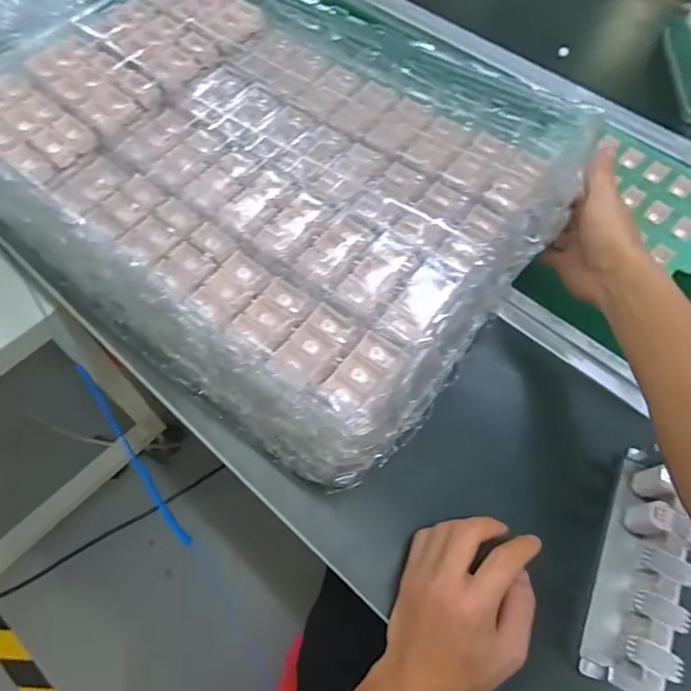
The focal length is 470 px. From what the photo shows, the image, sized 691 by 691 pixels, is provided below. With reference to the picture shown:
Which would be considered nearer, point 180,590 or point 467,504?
point 467,504

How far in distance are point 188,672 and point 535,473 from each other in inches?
34.92

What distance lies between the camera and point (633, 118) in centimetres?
65.5

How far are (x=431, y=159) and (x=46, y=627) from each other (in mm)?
1129

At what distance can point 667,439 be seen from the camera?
1.181ft

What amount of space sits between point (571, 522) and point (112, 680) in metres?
0.985

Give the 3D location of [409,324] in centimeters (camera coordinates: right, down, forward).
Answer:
(4.7, -1.6, 36.1)

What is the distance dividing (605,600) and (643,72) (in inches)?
29.25

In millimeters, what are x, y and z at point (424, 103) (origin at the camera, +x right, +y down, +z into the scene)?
(74, -234, 475)

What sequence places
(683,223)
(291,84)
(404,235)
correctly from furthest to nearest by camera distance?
(683,223) > (291,84) > (404,235)

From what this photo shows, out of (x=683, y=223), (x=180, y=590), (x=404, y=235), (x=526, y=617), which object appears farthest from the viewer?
(x=180, y=590)

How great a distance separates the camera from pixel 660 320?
1.263 ft

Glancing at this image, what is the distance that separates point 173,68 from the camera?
1.501ft

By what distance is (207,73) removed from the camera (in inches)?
18.67

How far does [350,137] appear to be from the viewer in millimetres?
455

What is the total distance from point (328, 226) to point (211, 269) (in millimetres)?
105

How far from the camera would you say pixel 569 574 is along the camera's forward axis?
1.472 ft

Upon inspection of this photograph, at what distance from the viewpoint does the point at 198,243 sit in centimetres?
38.7

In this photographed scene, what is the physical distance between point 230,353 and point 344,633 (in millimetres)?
371

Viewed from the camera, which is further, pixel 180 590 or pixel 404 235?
pixel 180 590

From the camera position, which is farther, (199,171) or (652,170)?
(652,170)

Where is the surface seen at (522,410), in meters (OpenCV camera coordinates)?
(0.179, 0.067, 0.504)

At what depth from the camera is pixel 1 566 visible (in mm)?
892
